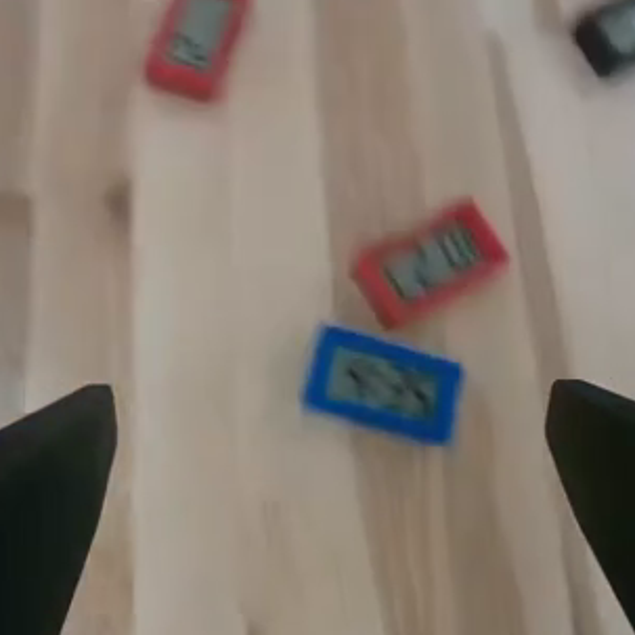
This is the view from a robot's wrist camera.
Find the depth of the blue rectangle. A rough figure will do.
29 cm.
Looking at this picture, how long is the blue rectangle? A rough figure will do.
6 cm.
How wide do my fingers need to spread to hold the blue rectangle? A rough figure will do.
4 cm.
